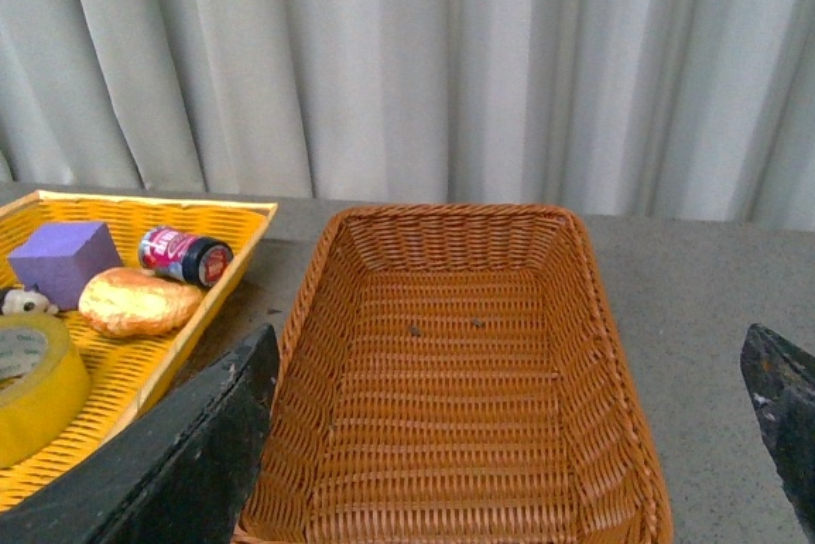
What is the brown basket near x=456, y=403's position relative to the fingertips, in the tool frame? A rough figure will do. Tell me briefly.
Should be 5 mm left, 261 mm down and 213 mm forward.
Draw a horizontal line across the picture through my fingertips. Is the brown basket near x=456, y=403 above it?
No.
